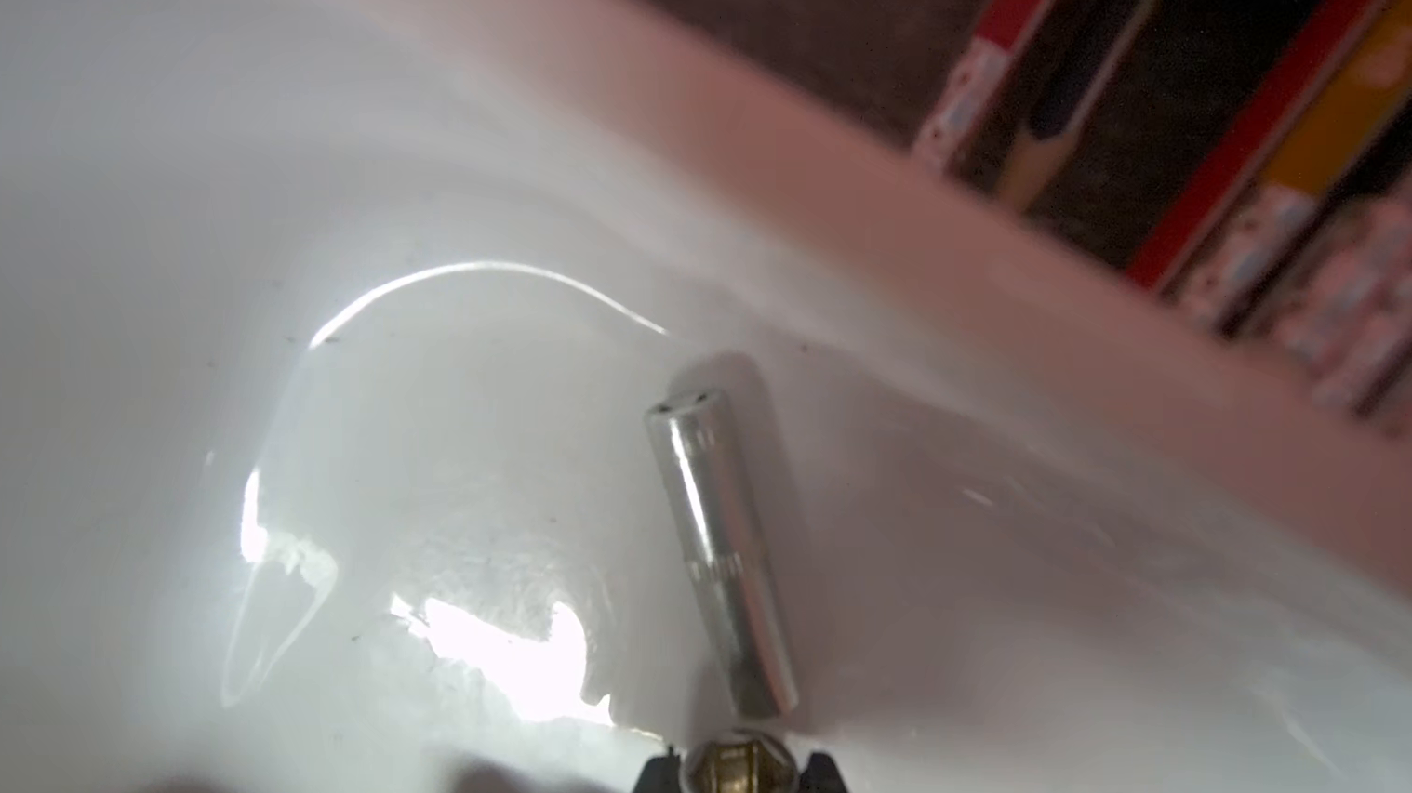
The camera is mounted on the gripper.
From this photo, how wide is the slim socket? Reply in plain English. 0.012m or so.
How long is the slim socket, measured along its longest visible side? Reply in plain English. Roughly 0.049m at its longest.
